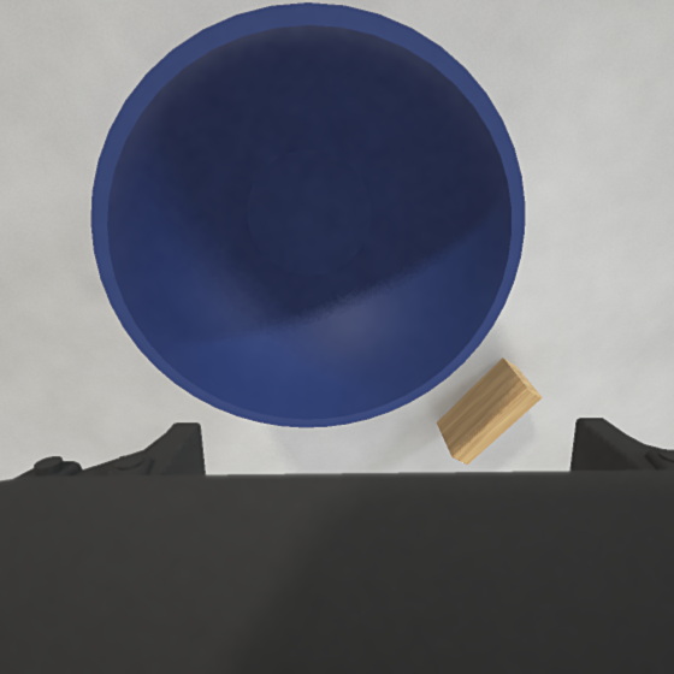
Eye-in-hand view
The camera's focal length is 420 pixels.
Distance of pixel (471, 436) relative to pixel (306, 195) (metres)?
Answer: Approx. 0.163 m
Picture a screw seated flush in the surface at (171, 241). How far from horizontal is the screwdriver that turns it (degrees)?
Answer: Approx. 32°
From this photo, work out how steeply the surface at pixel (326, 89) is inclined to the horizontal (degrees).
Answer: Approx. 52°
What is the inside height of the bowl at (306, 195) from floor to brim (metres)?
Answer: Approx. 0.068 m
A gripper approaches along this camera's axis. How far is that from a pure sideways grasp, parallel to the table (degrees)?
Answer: Approx. 59°
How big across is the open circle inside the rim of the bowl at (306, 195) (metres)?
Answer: Approx. 0.134 m
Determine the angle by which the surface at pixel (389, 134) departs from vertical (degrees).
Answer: Approx. 45°
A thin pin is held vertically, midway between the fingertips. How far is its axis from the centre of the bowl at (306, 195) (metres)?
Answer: Approx. 0.026 m
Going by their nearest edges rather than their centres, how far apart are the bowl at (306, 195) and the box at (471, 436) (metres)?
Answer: Approx. 0.077 m
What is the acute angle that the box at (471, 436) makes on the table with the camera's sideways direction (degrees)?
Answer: Approx. 54°
